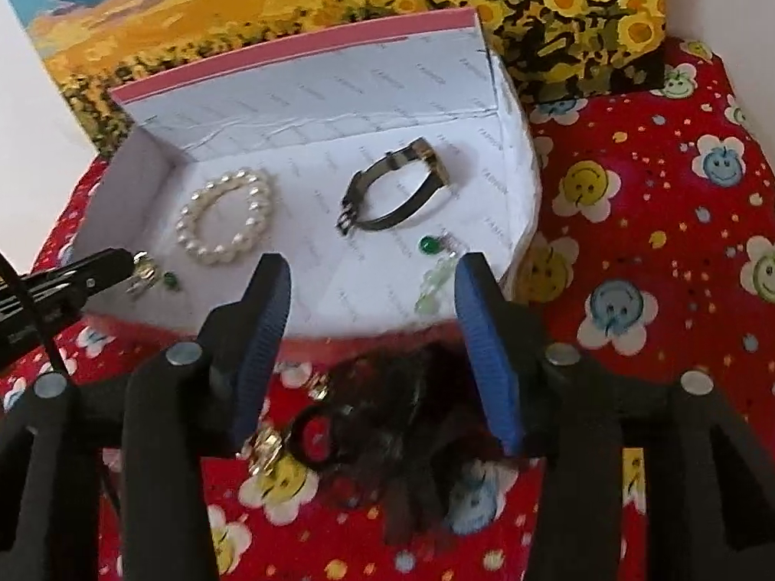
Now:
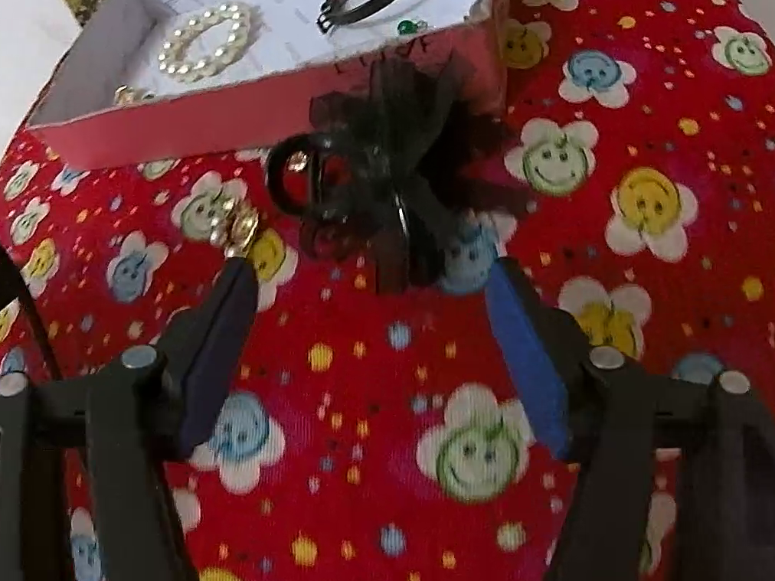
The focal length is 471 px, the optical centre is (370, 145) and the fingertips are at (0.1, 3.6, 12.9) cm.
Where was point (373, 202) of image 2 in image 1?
[385, 476]
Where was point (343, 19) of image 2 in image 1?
[364, 225]
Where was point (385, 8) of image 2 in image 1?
[408, 218]
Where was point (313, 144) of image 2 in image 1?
[332, 411]
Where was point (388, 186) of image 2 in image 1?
[399, 468]
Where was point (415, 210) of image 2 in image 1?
[422, 493]
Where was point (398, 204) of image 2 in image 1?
[407, 485]
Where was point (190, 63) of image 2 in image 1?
[208, 244]
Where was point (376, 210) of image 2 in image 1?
[388, 482]
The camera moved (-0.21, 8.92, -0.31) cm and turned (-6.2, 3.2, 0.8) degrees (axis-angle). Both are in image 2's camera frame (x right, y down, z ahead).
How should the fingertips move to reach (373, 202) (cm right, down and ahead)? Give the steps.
In image 1: (385, 476)
Lens distortion: too large to triangulate
Depth: about 16.0 cm
Right of the camera = (x - centre x) * depth / focal length = (373 - 370) * 16.0 / 471 = 0.1 cm
Down from the camera = (y - centre y) * depth / focal length = (202 - 145) * 16.0 / 471 = 1.9 cm
From the fingertips = (right, down, depth) - fingertips = (0.1, 1.9, 16.0) - (0.1, 3.6, 12.9) = (0.0, -1.7, 3.1) cm
Between the fingers? no
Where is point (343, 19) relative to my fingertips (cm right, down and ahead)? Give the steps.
In image 1: (364, 225)
Lens distortion: small
With the camera's turn undone = (364, 225) rotated by (6.2, -3.2, -0.8) degrees = (339, 174)
Disparity in y = 174 - 19 = 155 px
Pixels from centre = 174 - 145 = 29 px
Depth = (focal length * move down - pixels from centre * move ahead) / disparity = (471 * 8.92 - 29 * (-0.31)) / 155 = (4201.32 - (-8.99)) / 155 = 4210.31 / 155 = 27.2 cm
Right of the camera: about -1.6 cm
Down from the camera: about -7.5 cm
From the fingertips = (right, down, depth) - fingertips = (-1.6, -7.5, 27.2) - (0.1, 3.6, 12.9) = (-1.7, -11.1, 14.3) cm
Between the fingers? no
